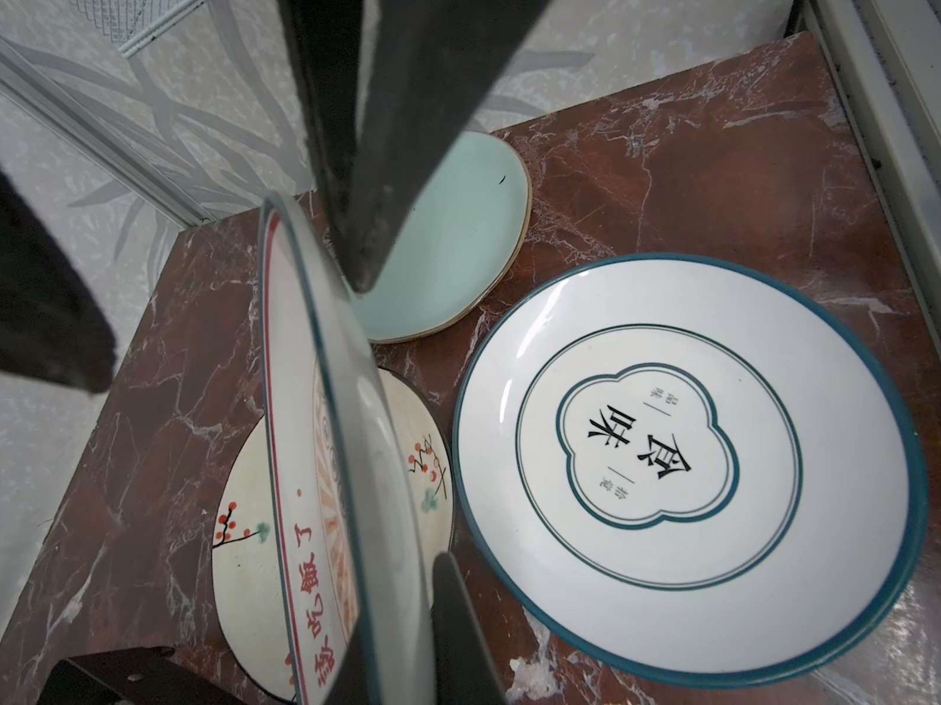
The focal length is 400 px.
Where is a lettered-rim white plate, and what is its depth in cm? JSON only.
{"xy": [791, 667], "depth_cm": 15.2}
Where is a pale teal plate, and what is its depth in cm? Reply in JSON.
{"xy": [458, 243], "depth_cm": 33.1}
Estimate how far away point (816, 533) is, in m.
0.172
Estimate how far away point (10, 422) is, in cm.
44.4
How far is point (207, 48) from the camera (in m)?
0.409
